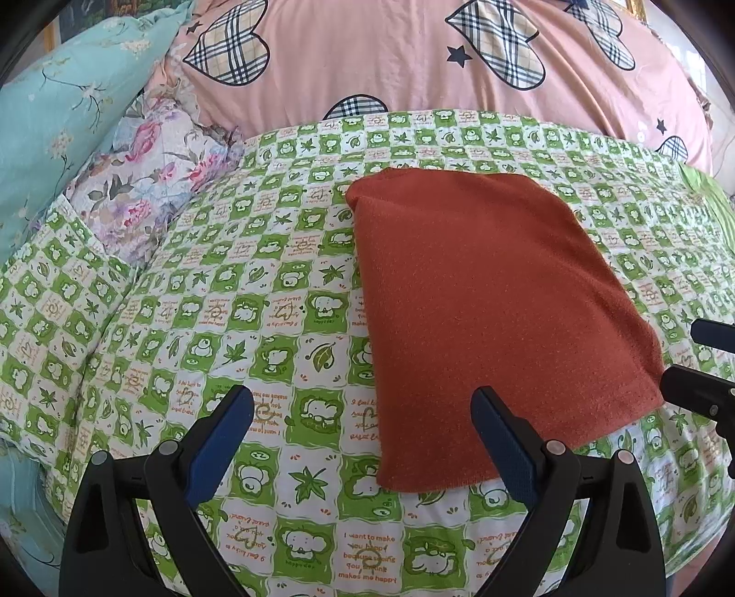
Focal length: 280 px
- How far is point (512, 327) located from point (354, 101) (m)?
- Around 0.48 m.
- what's the gap in depth from point (512, 327) to point (511, 151)
(Unit: m)
- Close to 0.20 m.
- Depth estimate for point (471, 87), please. (Unit: m)
- Estimated at 0.36 m.
- How far is it from point (584, 160) over to point (471, 87) (m)?
- roughly 0.24 m
- which is nearer, point (476, 101) or point (393, 262)
- Point (393, 262).
- depth from camera for point (354, 101)
(Unit: m)
- Somewhere near 0.42 m.
- how far point (476, 101) from point (511, 151)
(Unit: m)
- The distance is about 0.12 m.
- Camera distance of point (584, 160) (m)?
- Roughly 0.34 m from the viewpoint.
